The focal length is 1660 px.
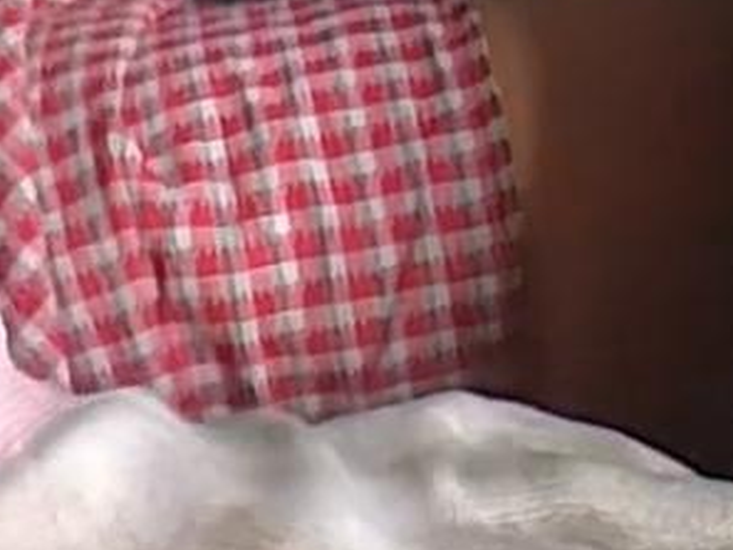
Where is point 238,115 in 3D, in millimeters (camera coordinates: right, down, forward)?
(-27, -33, 350)

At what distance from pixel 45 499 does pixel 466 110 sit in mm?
159

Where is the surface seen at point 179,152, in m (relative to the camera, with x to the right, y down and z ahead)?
(-0.039, -0.026, 0.349)

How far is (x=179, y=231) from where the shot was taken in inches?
13.41

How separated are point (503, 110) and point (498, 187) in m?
0.016

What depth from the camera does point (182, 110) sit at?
0.354 meters

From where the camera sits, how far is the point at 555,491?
0.785 feet

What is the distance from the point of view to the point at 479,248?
34.1 cm

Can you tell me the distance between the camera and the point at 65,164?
0.348 metres

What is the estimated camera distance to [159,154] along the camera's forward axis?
34.9 cm

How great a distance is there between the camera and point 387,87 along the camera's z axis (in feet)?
1.147

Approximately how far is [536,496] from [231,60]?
15.3cm

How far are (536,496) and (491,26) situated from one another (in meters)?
0.143

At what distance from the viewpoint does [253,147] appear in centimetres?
34.6

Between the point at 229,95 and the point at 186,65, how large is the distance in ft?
0.048

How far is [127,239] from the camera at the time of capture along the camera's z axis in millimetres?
341

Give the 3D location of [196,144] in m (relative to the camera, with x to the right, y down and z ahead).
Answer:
(-0.035, -0.027, 0.349)
